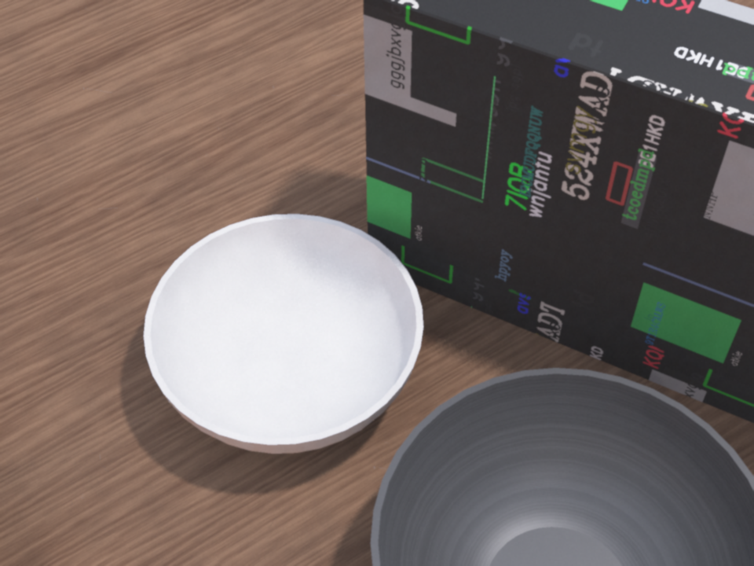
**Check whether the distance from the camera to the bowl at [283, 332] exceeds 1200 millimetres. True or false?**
false

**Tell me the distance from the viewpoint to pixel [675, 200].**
486 millimetres

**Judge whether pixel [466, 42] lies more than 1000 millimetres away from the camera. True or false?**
false

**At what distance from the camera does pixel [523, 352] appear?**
598 millimetres

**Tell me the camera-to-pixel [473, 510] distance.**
534 millimetres

